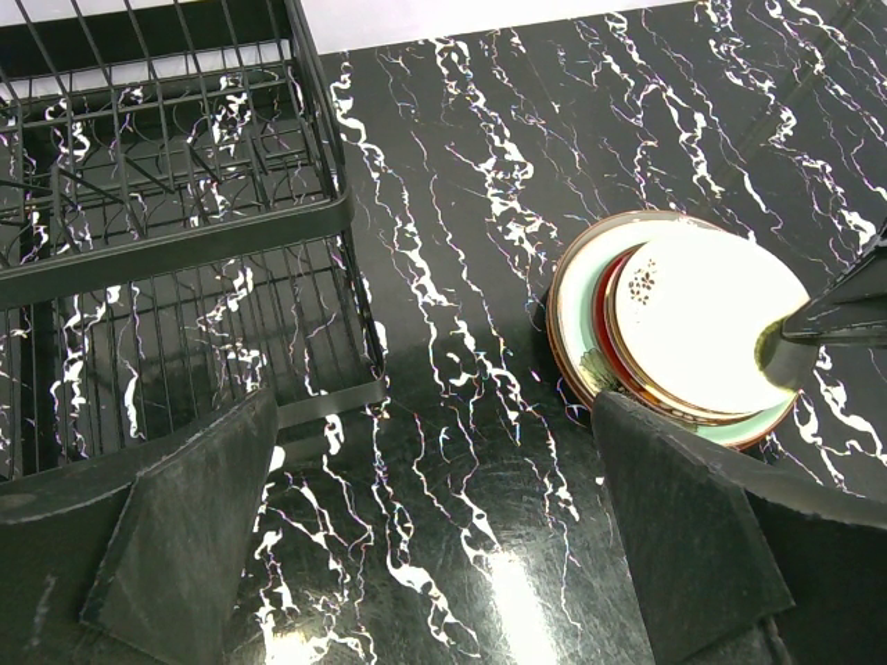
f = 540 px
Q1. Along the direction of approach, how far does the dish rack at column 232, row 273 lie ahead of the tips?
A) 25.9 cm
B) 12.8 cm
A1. A

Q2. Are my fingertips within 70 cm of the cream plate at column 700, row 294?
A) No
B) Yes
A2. B

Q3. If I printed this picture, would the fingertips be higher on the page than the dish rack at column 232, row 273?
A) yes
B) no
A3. B

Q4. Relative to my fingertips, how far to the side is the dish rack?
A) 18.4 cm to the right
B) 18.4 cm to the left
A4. B

